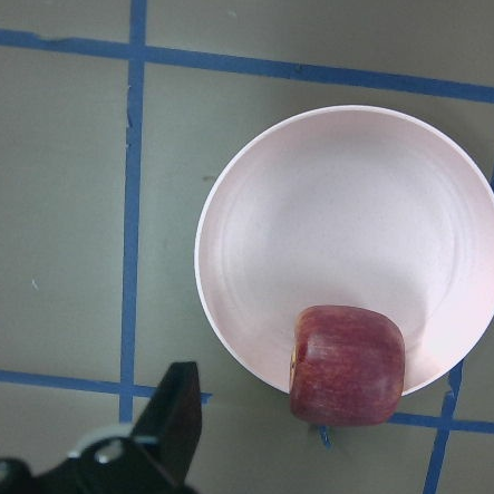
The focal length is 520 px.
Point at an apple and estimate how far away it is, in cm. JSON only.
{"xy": [347, 365], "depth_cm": 29.4}
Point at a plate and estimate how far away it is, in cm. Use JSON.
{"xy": [341, 203], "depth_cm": 34.2}
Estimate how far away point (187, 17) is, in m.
0.315
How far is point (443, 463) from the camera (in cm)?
40.2
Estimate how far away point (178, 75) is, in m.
0.325
